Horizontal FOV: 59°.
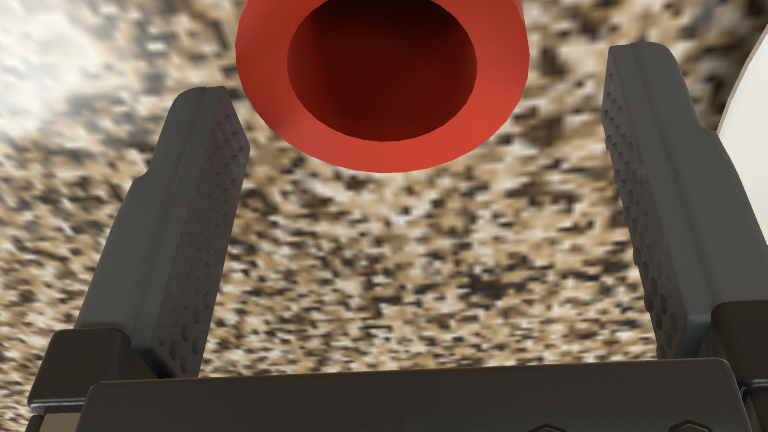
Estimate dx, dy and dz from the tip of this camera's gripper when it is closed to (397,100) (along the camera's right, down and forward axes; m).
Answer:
(-0.003, -0.002, 0.013)

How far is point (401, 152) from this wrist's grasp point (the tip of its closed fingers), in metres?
0.012

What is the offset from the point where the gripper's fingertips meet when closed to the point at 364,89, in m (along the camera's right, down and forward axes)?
(-0.010, -0.005, 0.015)

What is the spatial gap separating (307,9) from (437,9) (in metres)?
0.052

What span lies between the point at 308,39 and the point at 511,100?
0.143ft

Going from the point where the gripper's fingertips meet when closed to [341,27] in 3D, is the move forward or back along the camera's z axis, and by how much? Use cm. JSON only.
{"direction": "forward", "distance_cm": 2.4}

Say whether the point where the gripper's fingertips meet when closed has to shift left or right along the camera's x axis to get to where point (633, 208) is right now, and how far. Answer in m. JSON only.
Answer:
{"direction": "right", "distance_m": 0.032}

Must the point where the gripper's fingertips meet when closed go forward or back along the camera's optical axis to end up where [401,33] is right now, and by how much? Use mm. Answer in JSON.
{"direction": "forward", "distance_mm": 28}

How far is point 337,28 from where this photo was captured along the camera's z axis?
0.151 m

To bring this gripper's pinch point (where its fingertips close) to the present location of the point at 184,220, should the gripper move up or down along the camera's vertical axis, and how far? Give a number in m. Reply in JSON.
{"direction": "down", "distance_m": 0.023}

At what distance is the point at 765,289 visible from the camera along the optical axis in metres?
0.082

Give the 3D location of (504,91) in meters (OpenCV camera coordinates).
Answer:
(0.022, -0.023, 0.123)

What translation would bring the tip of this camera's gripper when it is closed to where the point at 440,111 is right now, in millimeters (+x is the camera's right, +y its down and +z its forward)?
(5, 1, 5)

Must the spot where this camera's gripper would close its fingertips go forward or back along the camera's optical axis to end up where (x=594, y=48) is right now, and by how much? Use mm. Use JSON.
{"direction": "forward", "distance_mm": 49}

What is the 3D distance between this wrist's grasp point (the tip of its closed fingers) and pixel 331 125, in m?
0.017

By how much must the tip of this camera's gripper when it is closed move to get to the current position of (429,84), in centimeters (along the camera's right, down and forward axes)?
(0.4, -0.5, 1.3)

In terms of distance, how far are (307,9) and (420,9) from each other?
5.5cm

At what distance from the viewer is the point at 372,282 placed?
265 mm

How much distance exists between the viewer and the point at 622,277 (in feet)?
0.840

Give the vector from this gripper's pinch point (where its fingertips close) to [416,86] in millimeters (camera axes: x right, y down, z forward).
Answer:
(1, -5, 14)
